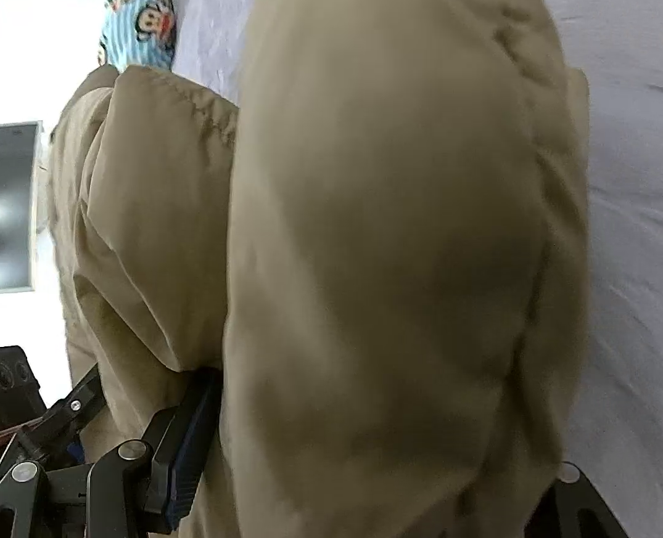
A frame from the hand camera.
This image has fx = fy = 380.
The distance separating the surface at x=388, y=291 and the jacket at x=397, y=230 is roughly 9 millimeters.
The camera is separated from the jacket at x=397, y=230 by 55 millimeters.
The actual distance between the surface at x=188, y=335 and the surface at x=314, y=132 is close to 64 millimeters.
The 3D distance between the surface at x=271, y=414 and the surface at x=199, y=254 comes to 47 millimeters.
